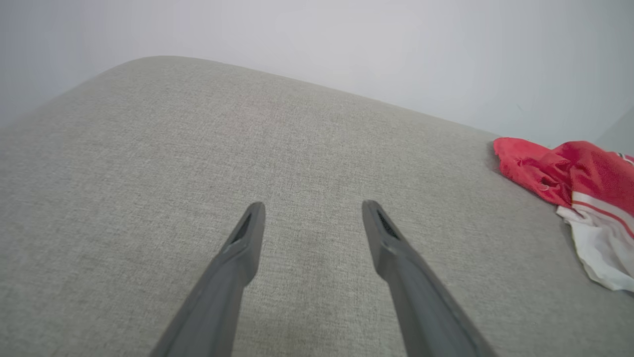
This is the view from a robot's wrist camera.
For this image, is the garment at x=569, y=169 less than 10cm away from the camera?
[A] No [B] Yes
A
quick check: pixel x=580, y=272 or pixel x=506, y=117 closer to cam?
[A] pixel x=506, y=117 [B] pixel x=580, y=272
B
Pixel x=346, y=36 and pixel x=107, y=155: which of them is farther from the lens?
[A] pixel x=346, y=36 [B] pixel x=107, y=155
A
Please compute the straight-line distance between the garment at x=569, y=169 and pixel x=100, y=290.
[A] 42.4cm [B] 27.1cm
A
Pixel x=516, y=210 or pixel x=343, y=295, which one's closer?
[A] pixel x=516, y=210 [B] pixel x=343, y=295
B
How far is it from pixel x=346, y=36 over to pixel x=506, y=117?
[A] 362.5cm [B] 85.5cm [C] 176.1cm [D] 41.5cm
D
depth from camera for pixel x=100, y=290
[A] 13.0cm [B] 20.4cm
A
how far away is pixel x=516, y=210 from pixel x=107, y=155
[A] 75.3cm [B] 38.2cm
B
